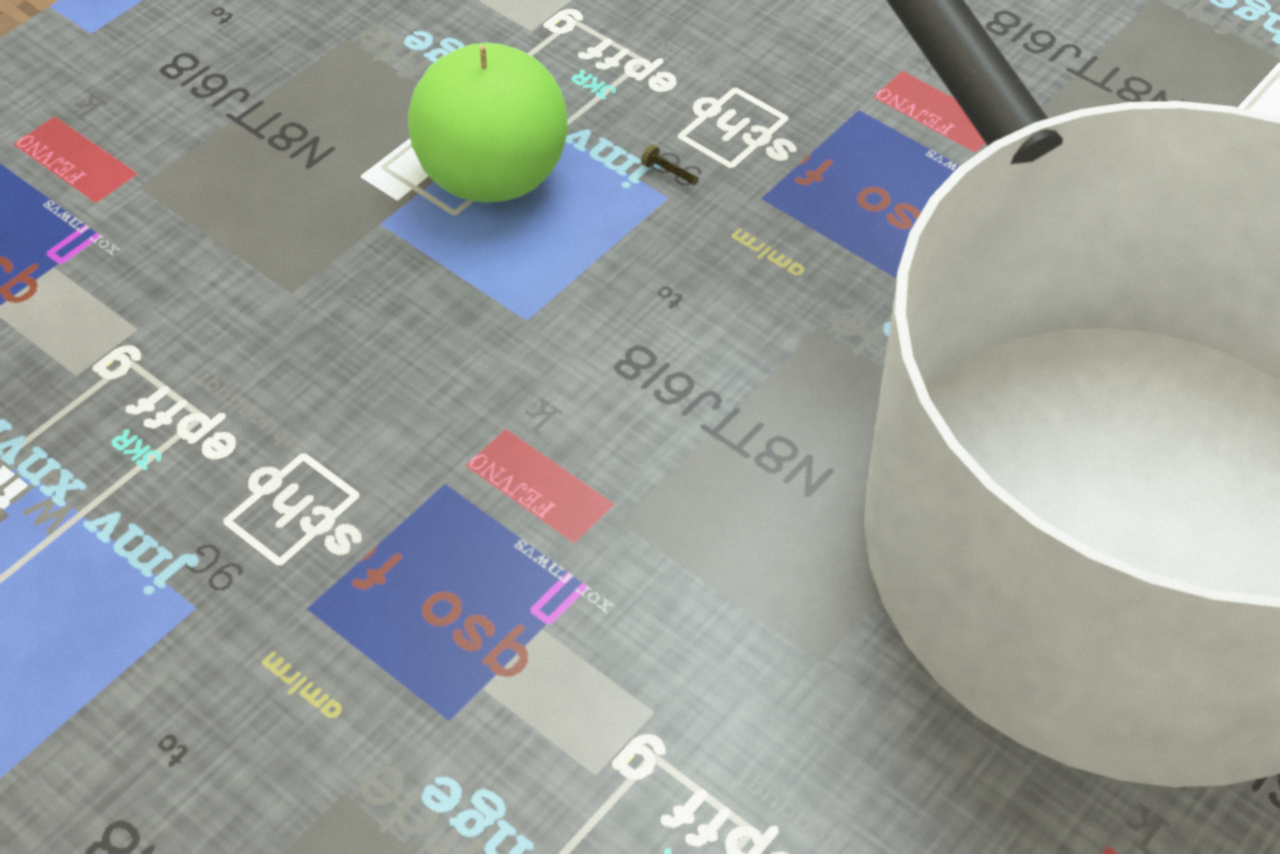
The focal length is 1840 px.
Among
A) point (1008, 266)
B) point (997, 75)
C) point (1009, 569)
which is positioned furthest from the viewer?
point (1008, 266)

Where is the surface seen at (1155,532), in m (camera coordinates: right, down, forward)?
(0.182, 0.037, 0.648)

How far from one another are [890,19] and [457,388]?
0.278 meters

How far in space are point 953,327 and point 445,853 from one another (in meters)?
0.261

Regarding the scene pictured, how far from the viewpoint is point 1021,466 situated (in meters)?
0.665

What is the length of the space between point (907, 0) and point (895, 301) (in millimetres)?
131

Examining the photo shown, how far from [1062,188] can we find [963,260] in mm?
43

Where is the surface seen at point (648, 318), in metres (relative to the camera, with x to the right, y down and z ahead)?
(0.003, -0.042, 0.711)

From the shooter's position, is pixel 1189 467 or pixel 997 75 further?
pixel 1189 467

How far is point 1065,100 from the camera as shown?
78.8 centimetres

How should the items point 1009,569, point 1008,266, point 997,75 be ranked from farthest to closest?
point 1008,266, point 997,75, point 1009,569

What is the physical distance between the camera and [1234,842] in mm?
582

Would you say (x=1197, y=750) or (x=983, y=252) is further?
(x=983, y=252)

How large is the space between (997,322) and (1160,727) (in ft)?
0.601

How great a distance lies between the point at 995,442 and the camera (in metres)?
0.671

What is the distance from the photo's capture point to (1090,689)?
0.557 metres

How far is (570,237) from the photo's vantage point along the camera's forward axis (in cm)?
73.6

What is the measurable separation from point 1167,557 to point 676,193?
246 mm

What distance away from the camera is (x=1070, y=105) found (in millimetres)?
787

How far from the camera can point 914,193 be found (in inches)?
29.66

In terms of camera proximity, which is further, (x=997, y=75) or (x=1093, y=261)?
(x=1093, y=261)

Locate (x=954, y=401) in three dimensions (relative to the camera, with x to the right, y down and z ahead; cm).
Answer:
(11.7, -0.9, 68.3)

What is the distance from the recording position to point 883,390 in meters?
0.596
